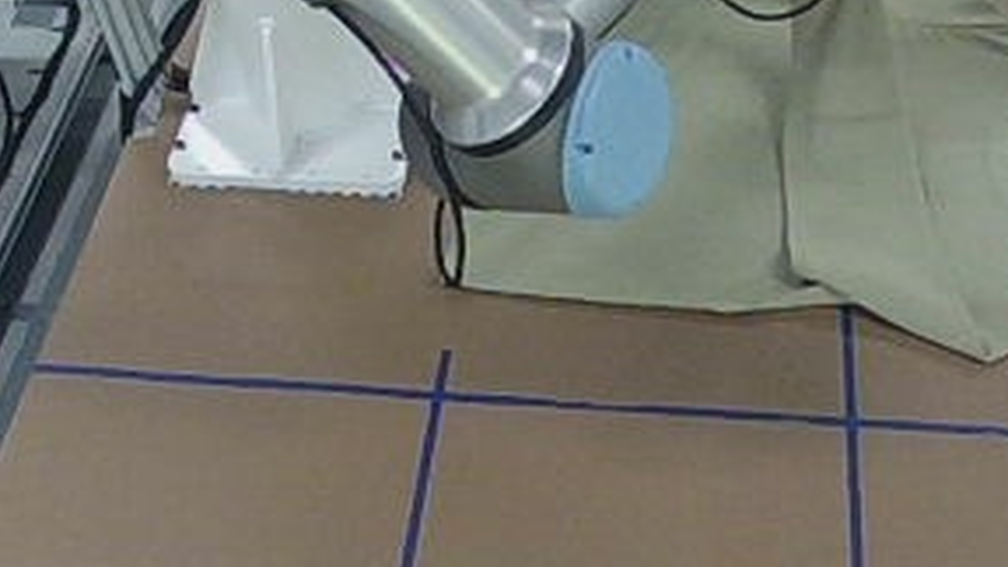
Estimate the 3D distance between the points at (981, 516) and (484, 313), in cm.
52.4
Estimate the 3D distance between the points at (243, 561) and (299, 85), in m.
0.54
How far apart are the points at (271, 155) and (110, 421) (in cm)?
35.5
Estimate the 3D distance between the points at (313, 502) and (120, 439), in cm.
20.2
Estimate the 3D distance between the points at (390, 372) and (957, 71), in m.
0.77
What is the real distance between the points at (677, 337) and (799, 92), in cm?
36.2
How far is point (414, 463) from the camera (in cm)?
120.8
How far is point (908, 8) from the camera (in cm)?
160.2
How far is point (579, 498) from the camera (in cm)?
118.5
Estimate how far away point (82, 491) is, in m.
1.19
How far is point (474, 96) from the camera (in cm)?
84.2
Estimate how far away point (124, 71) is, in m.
1.41
